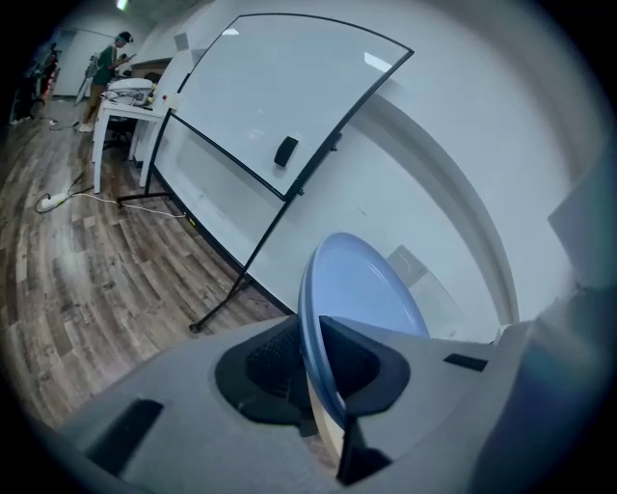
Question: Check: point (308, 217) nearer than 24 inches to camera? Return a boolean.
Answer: false

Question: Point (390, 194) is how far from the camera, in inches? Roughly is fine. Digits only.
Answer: 28

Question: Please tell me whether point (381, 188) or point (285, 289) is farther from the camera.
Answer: point (285, 289)

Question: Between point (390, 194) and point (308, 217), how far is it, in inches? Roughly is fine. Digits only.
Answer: 19

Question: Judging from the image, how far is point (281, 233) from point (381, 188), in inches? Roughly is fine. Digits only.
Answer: 26

